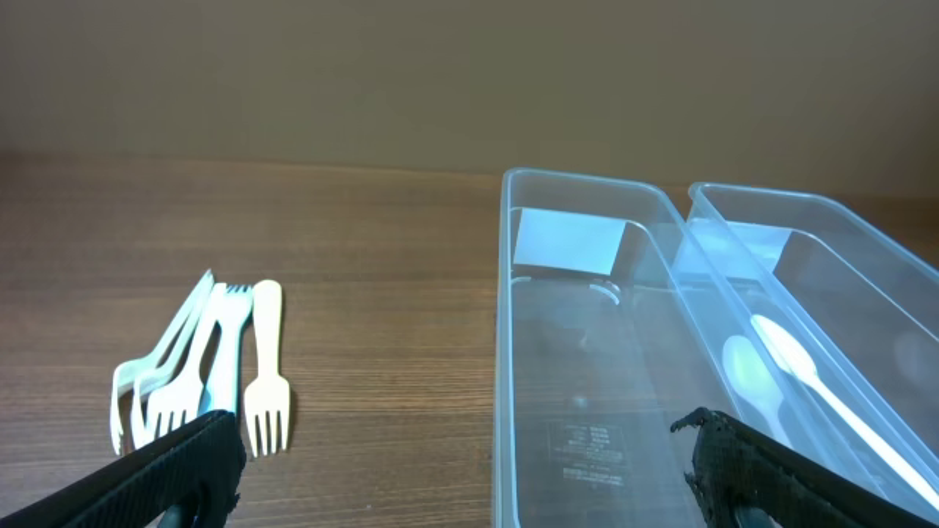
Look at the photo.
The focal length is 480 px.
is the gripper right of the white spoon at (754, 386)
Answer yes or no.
no
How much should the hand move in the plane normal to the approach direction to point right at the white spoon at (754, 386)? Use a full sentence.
In the tool frame, pointing the fingers straight at the white spoon at (754, 386) calls for a shift of 18.0 centimeters right and 12.7 centimeters down.
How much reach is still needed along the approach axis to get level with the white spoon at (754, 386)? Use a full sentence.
Counting only the direction the gripper points, the white spoon at (754, 386) is ahead of the jaw tips by 16.3 centimeters.
